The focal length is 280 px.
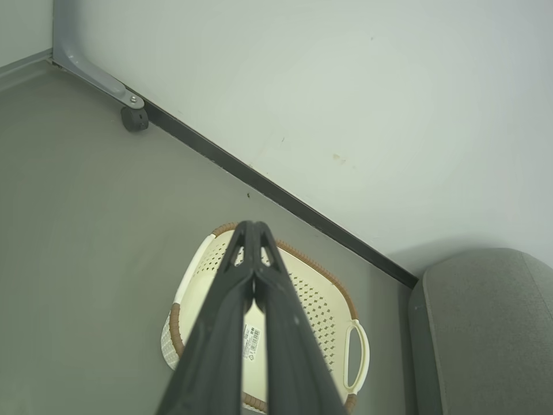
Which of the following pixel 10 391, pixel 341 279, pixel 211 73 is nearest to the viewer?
pixel 10 391

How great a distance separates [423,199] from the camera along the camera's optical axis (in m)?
0.666

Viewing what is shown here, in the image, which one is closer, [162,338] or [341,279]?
[162,338]

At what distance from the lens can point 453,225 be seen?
69.6 cm

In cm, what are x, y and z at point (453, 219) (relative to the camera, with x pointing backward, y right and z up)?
(-68.5, 41.7, -3.0)

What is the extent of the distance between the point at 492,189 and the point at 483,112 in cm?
18.2

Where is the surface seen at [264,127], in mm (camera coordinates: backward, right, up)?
(-631, -27, 180)

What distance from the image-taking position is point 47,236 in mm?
410

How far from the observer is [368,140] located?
0.606m

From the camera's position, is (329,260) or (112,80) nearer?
(112,80)

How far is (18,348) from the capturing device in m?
0.318

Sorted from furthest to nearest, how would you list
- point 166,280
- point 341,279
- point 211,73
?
point 341,279 > point 211,73 > point 166,280

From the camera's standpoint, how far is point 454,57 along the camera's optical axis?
487 millimetres

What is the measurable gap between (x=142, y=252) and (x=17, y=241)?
18.9cm

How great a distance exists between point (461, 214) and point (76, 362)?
0.801 meters

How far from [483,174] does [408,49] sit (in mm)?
306

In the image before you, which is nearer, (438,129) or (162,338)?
(162,338)

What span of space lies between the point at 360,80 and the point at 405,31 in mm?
98

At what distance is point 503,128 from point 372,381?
0.570 m

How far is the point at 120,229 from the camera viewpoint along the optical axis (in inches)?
19.02

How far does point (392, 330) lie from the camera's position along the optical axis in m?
0.730

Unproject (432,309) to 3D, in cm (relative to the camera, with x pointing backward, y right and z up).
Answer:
(-66.2, 36.4, -23.9)

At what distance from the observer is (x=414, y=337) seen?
2.256 feet
